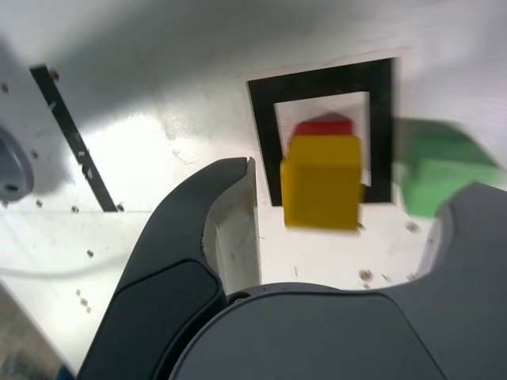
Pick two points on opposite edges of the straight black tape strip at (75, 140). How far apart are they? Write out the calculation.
True size: about 14.8 cm
Edge pixels: (37, 66), (111, 211)
Apparent size = sqrt((111 - 37)^2 + (211 - 66)^2) = 163 px
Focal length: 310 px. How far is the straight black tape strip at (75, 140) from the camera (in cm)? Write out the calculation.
Distance from the camera = focal length * true size / apparent size = 310 * 14.8 / 163 = 28.1 cm
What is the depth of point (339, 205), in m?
0.16
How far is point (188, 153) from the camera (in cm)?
26.4
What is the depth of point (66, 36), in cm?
23.9
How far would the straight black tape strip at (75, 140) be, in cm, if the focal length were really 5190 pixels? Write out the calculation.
Distance from the camera = focal length * true size / apparent size = 5190 * 14.8 / 163 = 471.2 cm
